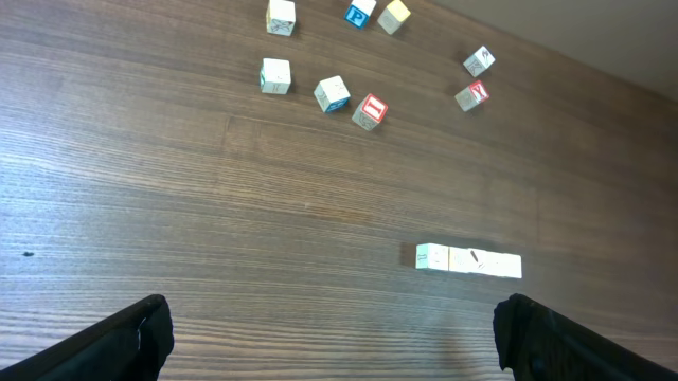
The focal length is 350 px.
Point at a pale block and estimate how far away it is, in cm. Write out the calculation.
Pixel: (277, 73)
Edge pixels: (275, 59), (275, 93)
Apparent size = 93 - 59 = 34 px
Real size ≈ 3.9 cm
Distance from the camera = focal length · real size / apparent size = 350 · 3.9 / 34 = 40.1 cm
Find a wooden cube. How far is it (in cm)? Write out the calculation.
Pixel: (281, 16)
Edge pixels: (266, 17), (295, 17)
Apparent size = 295 - 266 = 29 px
Real size ≈ 3.5 cm
Distance from the camera = focal length · real size / apparent size = 350 · 3.5 / 29 = 42.2 cm
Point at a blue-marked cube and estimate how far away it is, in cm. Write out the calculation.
Pixel: (331, 93)
Edge pixels: (324, 79), (338, 108)
Apparent size = √((338 - 324)² + (108 - 79)²) = 32 px
Real size ≈ 4.0 cm
Distance from the camera = focal length · real size / apparent size = 350 · 4.0 / 32 = 43.8 cm
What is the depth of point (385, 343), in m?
0.400
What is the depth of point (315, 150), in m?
0.426
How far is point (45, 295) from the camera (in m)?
0.299
